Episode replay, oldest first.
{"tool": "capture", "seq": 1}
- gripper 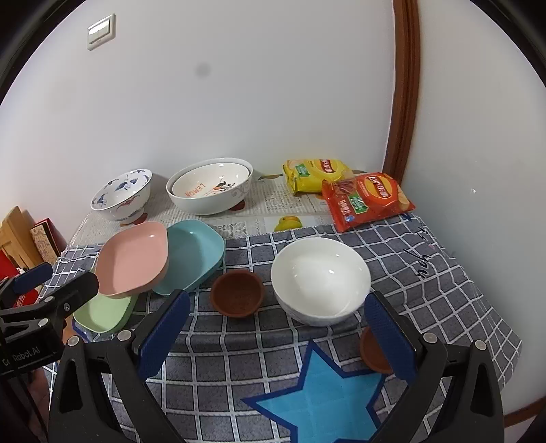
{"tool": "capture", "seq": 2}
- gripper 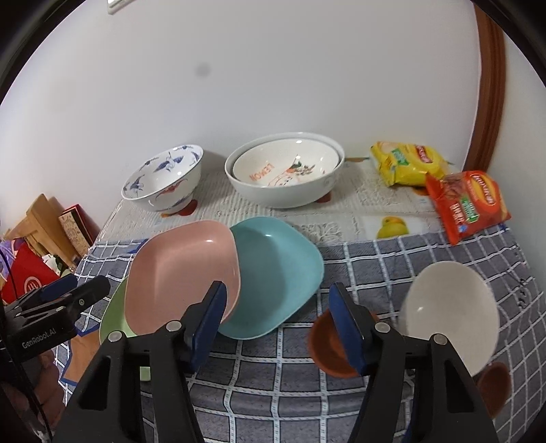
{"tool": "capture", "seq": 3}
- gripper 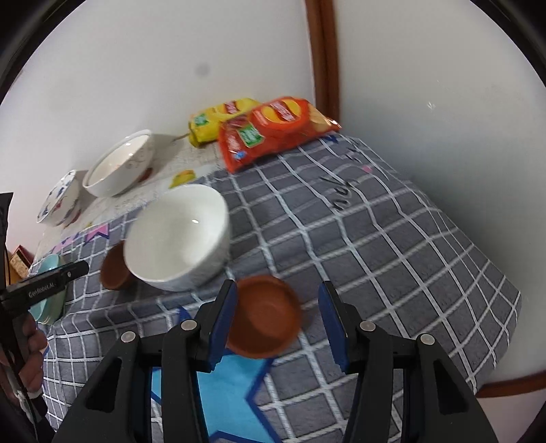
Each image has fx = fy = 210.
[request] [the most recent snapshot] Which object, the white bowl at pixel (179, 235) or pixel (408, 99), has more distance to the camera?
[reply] Pixel (408, 99).
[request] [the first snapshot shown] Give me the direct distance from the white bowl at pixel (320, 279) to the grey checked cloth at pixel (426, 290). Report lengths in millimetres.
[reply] 180 mm.
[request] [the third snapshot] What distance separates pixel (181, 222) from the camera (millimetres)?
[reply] 235 mm.
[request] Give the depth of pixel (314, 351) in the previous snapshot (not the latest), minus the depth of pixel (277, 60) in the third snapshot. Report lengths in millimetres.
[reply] -241 mm.
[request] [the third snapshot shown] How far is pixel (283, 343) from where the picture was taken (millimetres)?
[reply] 150 mm.
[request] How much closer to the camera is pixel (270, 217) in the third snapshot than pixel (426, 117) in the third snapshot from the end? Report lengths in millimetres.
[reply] 154 mm.
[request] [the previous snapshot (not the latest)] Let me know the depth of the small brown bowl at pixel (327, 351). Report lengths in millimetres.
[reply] 174 mm.
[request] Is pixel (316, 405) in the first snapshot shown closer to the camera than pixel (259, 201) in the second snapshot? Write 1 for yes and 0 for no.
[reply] 1
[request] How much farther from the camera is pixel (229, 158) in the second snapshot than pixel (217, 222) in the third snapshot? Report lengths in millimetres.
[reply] 135 mm.
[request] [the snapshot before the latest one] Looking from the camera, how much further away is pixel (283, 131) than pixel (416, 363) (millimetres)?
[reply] 348 mm.
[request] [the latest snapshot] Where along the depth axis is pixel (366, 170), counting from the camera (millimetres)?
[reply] 282 mm.
